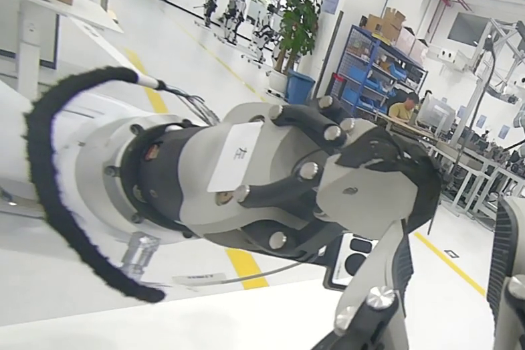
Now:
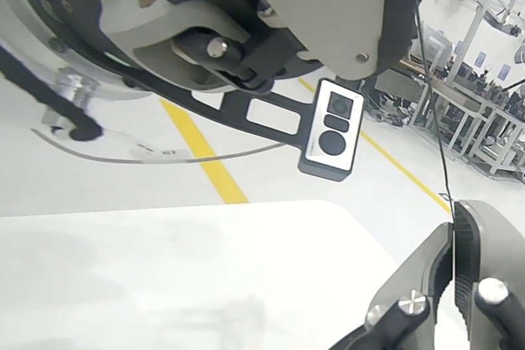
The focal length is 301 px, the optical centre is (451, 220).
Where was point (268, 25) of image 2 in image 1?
[321, 219]
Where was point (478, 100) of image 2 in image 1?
[480, 160]
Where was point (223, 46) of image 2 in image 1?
[283, 239]
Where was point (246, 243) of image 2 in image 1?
[258, 332]
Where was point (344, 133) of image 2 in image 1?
[367, 255]
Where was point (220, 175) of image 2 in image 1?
hidden
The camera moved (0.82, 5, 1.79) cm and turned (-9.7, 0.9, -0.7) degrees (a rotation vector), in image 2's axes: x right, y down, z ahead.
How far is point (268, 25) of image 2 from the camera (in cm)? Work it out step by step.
In image 1: (321, 219)
Lens distortion: small
Without the rotation = (321, 219) rotated by (9.7, -0.9, 0.7) degrees = (314, 166)
Disparity in y = 166 - 25 = 141 px
Pixels from centre = 166 - 220 = -54 px
Depth = (focal length · move down - pixels from centre · move ahead) / disparity = (301 · 5 - (-54) · 1.79) / 141 = (1505 - (-96.66)) / 141 = 1601.66 / 141 = 11.4 cm
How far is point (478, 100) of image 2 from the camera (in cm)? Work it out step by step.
In image 1: (480, 160)
Lens distortion: small
Without the rotation = (480, 160) rotated by (9.7, -0.9, 0.7) degrees = (478, 105)
Disparity in y = 105 - 100 = 5 px, too small to triangulate
Depth ≈ 396.6 cm
